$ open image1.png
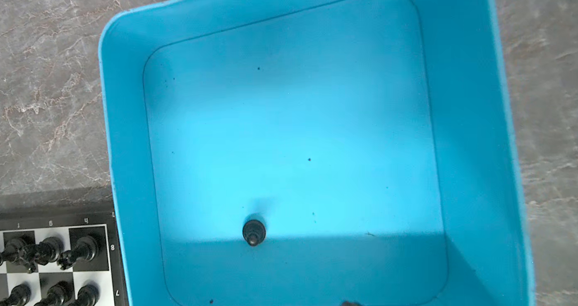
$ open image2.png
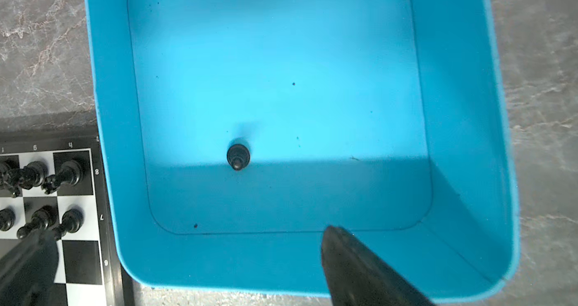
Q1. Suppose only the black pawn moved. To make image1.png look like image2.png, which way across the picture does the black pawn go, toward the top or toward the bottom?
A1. toward the top

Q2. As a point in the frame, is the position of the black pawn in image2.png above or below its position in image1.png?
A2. above

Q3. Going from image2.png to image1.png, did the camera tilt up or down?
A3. up

